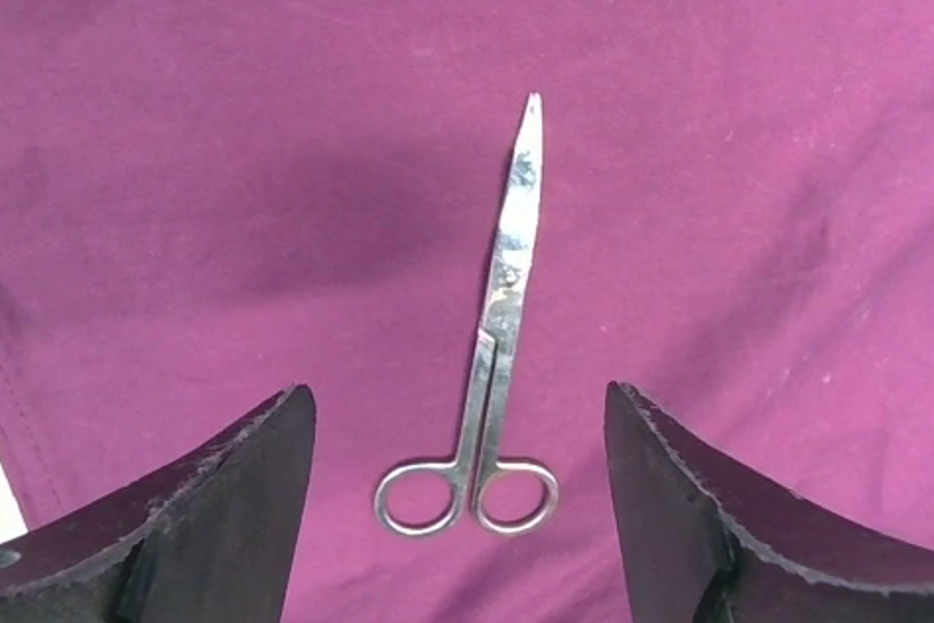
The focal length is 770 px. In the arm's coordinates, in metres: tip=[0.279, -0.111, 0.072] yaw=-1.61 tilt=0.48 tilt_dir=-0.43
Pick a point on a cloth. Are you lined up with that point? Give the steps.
Cloth: at (207, 52)
Spot straight below the gripper: (425, 272)
Offset right in the image ≈ -0.047 m
Offset up in the image ≈ 0.057 m
Image right, in the arm's axes = (cos(yaw), sin(yaw)) = (cos(-1.61), sin(-1.61)) = (-0.039, -0.999)
Image up, in the arm's axes = (-sin(yaw), cos(yaw)) = (0.999, -0.039)
Move = offset right × image right + offset up × image up = -0.047 × (-0.039, -0.999) + 0.057 × (0.999, -0.039) = (0.059, 0.045) m
Target = tip + move = (0.279, -0.111) + (0.059, 0.045) = (0.338, -0.066) m
Length of the move = √(0.059² + 0.045²) = 0.074 m
Lined up (within 0.02 m)? 0.074 ≥ 0.02, so no
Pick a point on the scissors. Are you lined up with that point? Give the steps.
Scissors: at (475, 466)
Spot straight below the gripper: (425, 272)
Offset right in the image ≈ 0.013 m
Offset up in the image ≈ -0.065 m
Image right, in the arm's axes = (cos(yaw), sin(yaw)) = (cos(-1.61), sin(-1.61)) = (-0.039, -0.999)
Image up, in the arm's axes = (-sin(yaw), cos(yaw)) = (0.999, -0.039)
Move = offset right × image right + offset up × image up = 0.013 × (-0.039, -0.999) + (-0.065) × (0.999, -0.039) = (-0.065, -0.010) m
Target = tip + move = (0.279, -0.111) + (-0.065, -0.010) = (0.214, -0.121) m
Length of the move = √((-0.065)² + (-0.010)²) = 0.066 m
Lined up (within 0.02 m)? 0.066 ≥ 0.02, so no
